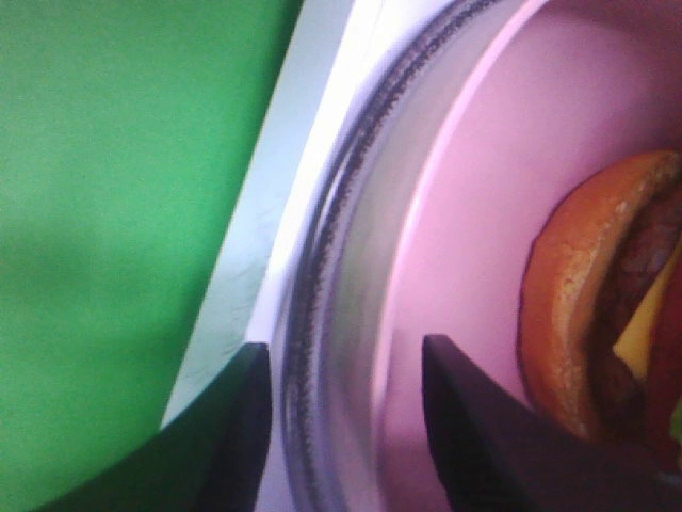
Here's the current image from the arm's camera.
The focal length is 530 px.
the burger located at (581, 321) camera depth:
180 mm
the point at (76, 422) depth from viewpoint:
164 mm
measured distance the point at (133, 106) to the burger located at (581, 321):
157 mm
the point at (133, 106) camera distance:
155 mm
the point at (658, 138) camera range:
188 mm
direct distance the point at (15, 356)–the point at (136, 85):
83 mm
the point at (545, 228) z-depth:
195 mm
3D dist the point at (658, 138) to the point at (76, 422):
213 mm
